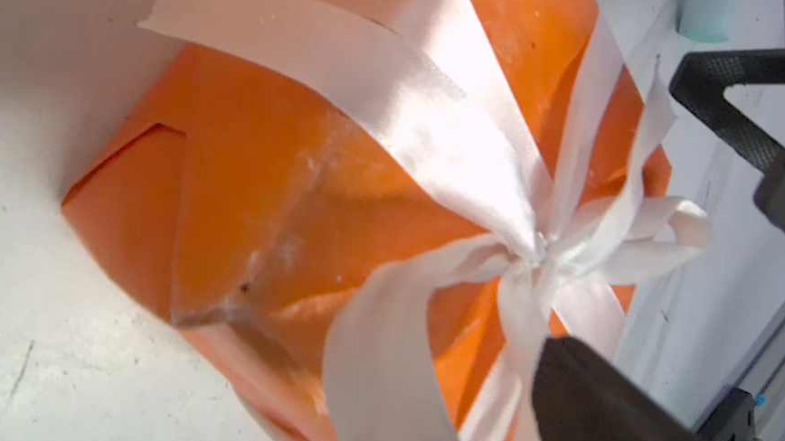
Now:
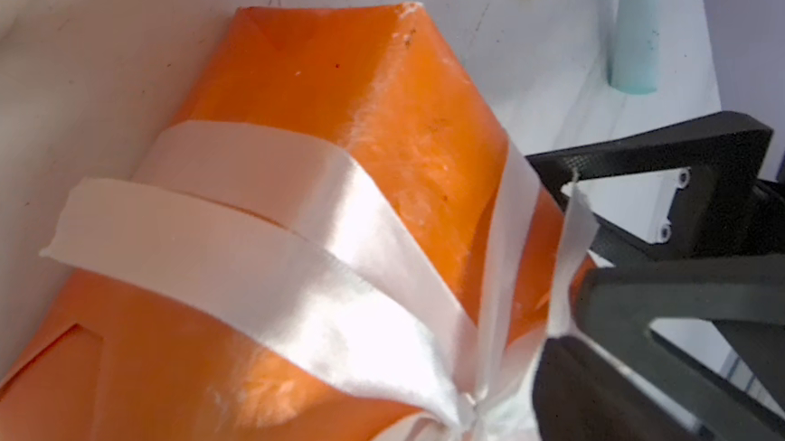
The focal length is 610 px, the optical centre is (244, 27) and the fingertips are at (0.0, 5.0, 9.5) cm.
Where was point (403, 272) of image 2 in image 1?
[494, 96]
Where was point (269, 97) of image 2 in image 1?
out of view
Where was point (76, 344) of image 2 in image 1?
[157, 141]
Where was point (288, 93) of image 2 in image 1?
out of view
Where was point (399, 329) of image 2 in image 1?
[489, 142]
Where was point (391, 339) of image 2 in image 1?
[479, 151]
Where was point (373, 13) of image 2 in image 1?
out of view
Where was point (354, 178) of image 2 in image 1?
out of view
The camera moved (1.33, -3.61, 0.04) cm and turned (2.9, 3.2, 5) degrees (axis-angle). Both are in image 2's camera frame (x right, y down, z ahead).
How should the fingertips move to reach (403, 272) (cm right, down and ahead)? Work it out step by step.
Match in image 1: (494, 96)
Lens distortion: small
Without the rotation = (494, 96) rotated by (-2.9, -3.2, -5) degrees = (463, 105)
Disparity in y = 105 - 272 = -167 px
Pixels from centre = 105 - 27 = 78 px
Depth = (focal length * move down - pixels from centre * move ahead) / disparity = (610 * (-3.61) - 78 * 0.04) / (-167) = (-2202.1 - 3.12) / (-167) = -2205.22 / (-167) = 13.2 cm
Right of the camera: about 3.4 cm
Down from the camera: about 5.0 cm
From the fingertips = (right, down, depth) - fingertips = (3.4, 5.0, 13.2) - (0.0, 5.0, 9.5) = (3.4, 0.0, 3.7) cm
Between the fingers? no
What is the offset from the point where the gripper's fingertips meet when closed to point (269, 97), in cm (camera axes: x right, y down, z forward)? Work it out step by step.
Match in image 1: out of view, so can't triangulate
Estimated depth: about 16.4 cm
Right of the camera: about 0.7 cm
Down from the camera: about 1.7 cm
From the fingertips = (right, down, depth) - fingertips = (0.7, 1.7, 16.4) - (0.0, 5.0, 9.5) = (0.7, -3.3, 6.9) cm
Between the fingers? no
